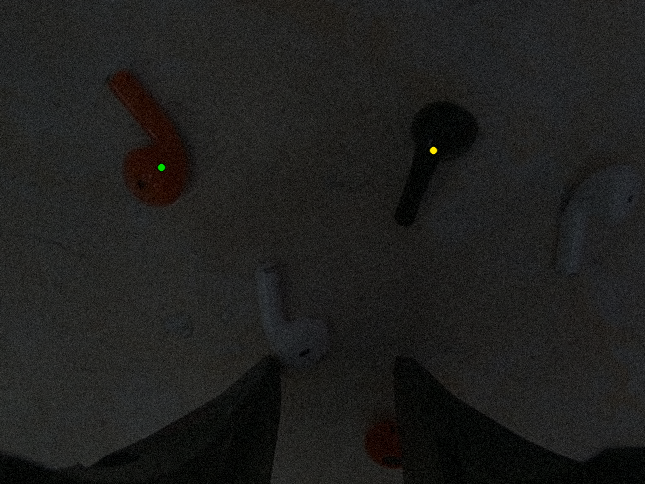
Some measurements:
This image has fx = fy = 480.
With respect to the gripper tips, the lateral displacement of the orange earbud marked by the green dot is 43 millimeters left.
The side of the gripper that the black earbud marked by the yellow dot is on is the right.
